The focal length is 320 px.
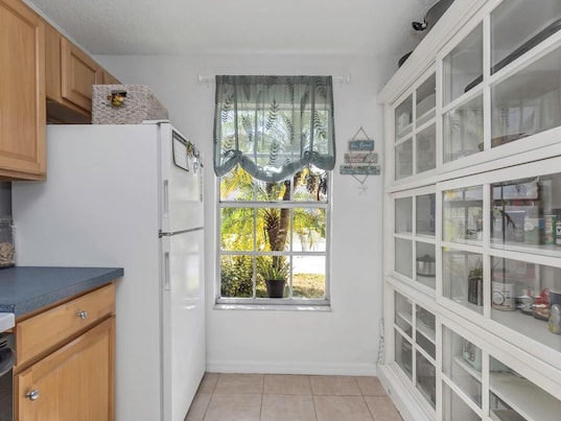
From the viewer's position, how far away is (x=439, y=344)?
156 cm

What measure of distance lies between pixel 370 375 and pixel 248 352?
3.03 ft

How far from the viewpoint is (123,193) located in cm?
158

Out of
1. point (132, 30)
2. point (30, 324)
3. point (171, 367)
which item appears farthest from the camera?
point (132, 30)

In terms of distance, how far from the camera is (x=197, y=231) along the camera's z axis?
2.11m

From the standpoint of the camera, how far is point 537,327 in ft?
3.49

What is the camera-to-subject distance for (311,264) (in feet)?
8.32

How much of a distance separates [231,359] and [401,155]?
194 cm

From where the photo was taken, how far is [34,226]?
1.59m

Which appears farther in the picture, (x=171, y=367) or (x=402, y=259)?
(x=402, y=259)

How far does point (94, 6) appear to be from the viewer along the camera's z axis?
1.83m

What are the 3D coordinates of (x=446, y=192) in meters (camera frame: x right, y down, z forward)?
(0.79, -0.08, 1.54)

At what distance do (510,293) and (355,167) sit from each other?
1.39m

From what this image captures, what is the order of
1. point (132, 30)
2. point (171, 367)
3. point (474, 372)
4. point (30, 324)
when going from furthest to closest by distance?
1. point (132, 30)
2. point (171, 367)
3. point (474, 372)
4. point (30, 324)

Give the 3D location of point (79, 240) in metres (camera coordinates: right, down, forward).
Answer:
(-1.01, 0.15, 1.59)

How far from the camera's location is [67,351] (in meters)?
1.26

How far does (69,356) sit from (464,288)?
1697 millimetres

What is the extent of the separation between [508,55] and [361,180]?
51.3 inches

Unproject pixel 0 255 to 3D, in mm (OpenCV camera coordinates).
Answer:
(-1371, 220, 1548)

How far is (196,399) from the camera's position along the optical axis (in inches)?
80.7

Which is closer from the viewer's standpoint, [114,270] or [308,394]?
[114,270]

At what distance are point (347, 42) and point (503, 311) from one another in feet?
6.17

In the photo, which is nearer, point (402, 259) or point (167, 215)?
point (167, 215)
